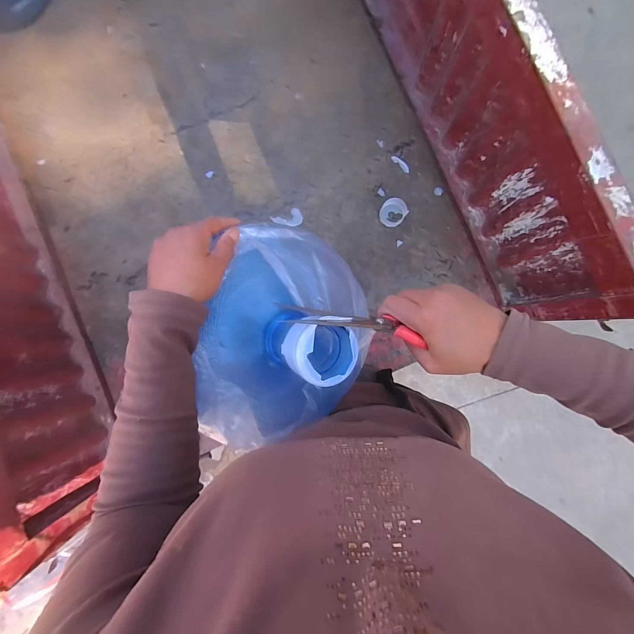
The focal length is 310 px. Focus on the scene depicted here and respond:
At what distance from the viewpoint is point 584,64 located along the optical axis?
1230mm

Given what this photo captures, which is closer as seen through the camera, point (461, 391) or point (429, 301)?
point (429, 301)

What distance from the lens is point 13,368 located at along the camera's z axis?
22.44 inches

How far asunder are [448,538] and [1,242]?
90.7 centimetres

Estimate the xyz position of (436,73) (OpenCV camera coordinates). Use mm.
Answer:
(245, -501, 638)

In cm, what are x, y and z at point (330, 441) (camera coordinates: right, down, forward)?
(1.0, 9.2, 23.1)

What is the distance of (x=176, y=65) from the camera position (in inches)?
29.19

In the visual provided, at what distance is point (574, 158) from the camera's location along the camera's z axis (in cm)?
40.4

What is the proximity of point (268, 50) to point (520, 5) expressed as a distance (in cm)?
55.2

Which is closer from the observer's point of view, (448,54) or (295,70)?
(448,54)

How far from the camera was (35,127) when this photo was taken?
74.4 cm

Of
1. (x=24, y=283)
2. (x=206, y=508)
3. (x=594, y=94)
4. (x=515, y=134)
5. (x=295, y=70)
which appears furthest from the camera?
(x=594, y=94)

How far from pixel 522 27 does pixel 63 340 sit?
3.233 feet

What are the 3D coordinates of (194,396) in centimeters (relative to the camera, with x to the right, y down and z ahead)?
(-12.4, 8.1, 31.6)

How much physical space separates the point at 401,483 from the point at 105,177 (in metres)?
0.91

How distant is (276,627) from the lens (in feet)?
0.43

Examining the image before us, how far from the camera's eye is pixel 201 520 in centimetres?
18.1

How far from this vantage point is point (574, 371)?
0.794ft

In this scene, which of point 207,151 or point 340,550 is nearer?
point 340,550

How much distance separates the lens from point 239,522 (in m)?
0.18

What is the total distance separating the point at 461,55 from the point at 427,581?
28.98 inches

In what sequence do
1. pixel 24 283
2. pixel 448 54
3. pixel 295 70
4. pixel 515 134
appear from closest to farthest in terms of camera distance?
pixel 515 134, pixel 448 54, pixel 24 283, pixel 295 70

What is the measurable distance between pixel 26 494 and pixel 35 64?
0.94 metres
